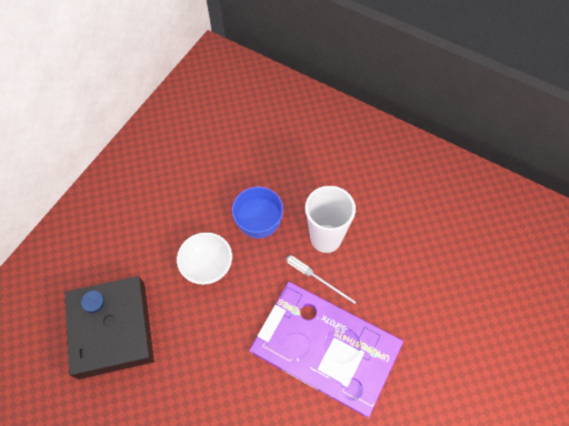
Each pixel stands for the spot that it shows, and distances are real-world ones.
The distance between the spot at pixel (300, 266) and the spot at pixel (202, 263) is 15.9 centimeters.
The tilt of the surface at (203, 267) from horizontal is 0 deg.
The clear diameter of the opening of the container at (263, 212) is 8.0 centimeters.
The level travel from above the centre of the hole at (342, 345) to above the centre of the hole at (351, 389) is 6.4 centimeters.
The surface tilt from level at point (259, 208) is 0 deg.
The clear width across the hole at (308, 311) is 2.7 centimeters.
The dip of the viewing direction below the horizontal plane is 64 deg.
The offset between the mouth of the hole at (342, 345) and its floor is 0.9 centimeters.
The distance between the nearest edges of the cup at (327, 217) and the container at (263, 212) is 4.8 centimeters.
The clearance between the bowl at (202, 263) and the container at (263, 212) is 3.2 centimeters.
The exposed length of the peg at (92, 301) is 1.0 centimeters.
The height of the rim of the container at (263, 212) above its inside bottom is 3.1 centimeters.
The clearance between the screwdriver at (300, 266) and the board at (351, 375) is 1.9 centimeters.
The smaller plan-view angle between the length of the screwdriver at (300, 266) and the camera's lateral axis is 36 deg.
